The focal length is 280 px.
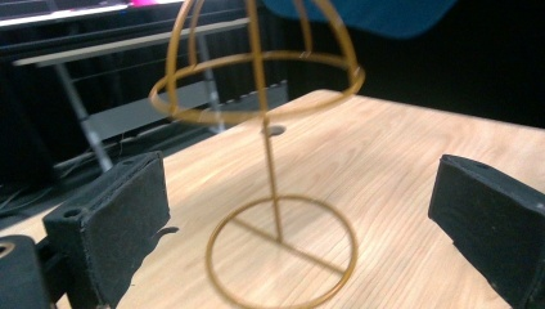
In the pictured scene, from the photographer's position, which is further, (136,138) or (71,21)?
(136,138)

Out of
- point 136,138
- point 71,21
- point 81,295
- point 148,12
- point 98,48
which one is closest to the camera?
point 81,295

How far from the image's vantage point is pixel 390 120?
0.540m

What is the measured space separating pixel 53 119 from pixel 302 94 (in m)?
1.463

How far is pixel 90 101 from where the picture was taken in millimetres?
1637

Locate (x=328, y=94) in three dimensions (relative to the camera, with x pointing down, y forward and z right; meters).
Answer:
(-0.152, 0.705, 0.141)

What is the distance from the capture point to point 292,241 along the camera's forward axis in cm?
30.2

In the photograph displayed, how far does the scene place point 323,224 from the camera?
319 millimetres

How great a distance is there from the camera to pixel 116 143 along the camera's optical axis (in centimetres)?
197.6

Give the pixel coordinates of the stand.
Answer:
[276,193]

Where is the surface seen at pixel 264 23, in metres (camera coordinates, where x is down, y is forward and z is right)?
(-1.120, 2.381, -0.073)

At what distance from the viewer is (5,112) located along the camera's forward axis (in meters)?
1.208

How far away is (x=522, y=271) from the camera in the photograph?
2.53 inches

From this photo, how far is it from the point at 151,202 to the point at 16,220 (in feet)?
5.982

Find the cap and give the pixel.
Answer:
(360, 13)

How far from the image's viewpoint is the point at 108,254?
63 mm

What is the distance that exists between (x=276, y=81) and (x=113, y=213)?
106.89 inches

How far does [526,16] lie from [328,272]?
109.7cm
